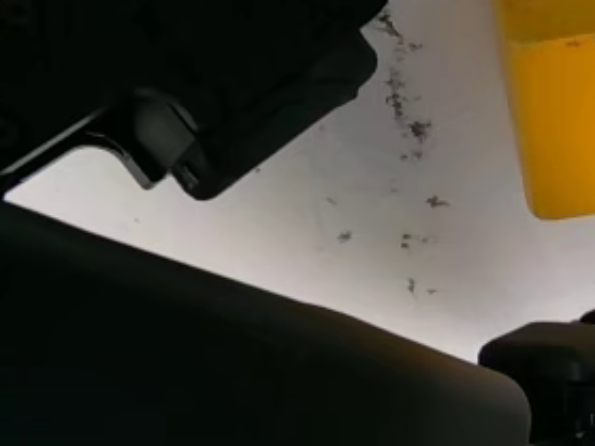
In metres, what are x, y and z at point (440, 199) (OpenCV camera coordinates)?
(0.041, -0.007, 0.238)

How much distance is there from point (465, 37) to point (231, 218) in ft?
0.295

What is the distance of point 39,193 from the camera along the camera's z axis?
240 mm

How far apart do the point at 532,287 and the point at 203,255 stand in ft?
0.348

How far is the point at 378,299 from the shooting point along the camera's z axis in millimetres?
279

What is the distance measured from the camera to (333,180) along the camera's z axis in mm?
233

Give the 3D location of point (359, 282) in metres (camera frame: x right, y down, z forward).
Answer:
(0.020, 0.019, 0.271)

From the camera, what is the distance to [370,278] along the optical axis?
0.269 meters

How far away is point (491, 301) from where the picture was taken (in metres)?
0.280

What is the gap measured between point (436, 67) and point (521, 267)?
91 mm

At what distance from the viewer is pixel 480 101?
0.208 metres

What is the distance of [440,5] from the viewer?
7.31 inches

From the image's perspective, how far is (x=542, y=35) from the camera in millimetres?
134

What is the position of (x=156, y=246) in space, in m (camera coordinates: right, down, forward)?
(-0.040, 0.007, 0.258)

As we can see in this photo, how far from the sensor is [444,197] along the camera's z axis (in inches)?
9.34
